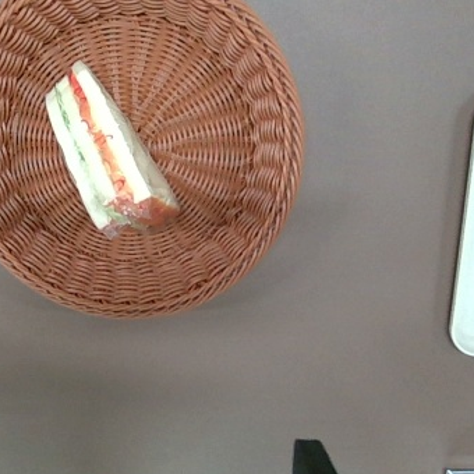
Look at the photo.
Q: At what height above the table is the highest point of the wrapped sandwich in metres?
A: It reaches 0.131 metres.
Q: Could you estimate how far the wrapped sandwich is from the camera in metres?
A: The depth is 0.386 metres.
